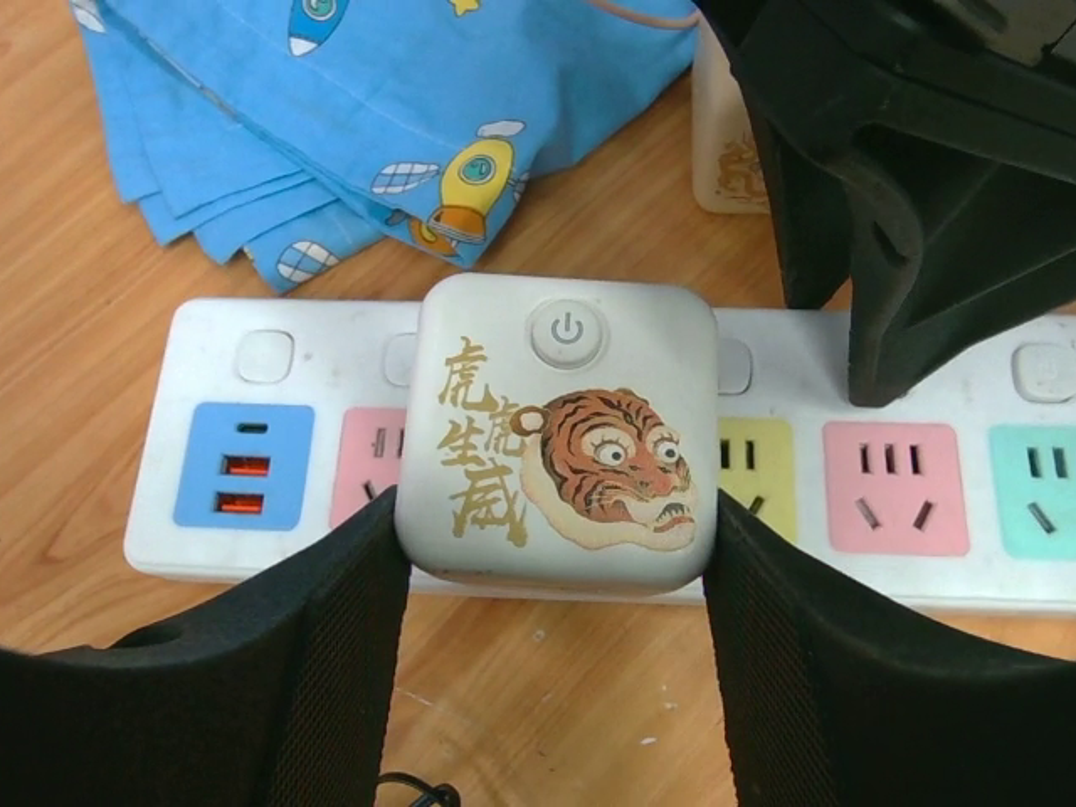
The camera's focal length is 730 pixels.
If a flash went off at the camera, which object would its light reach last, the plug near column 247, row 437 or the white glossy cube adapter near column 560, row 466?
the plug
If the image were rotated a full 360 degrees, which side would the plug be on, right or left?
left
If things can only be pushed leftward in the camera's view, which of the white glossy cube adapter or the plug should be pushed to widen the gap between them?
the plug
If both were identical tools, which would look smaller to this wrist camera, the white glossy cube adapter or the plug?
the plug
